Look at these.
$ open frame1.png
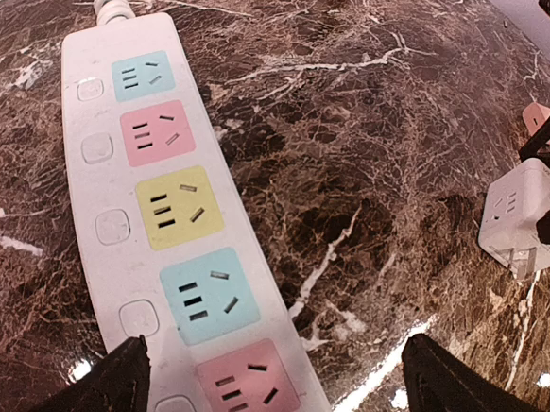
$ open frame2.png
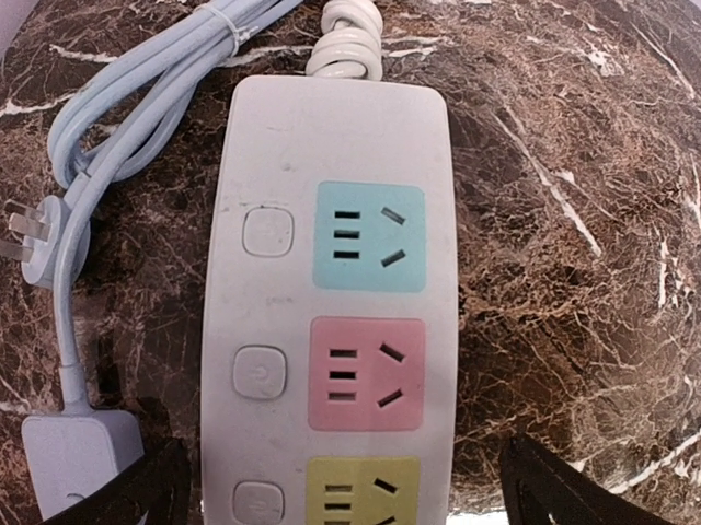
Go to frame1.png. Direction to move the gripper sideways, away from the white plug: left.
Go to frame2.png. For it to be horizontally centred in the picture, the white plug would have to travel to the right.
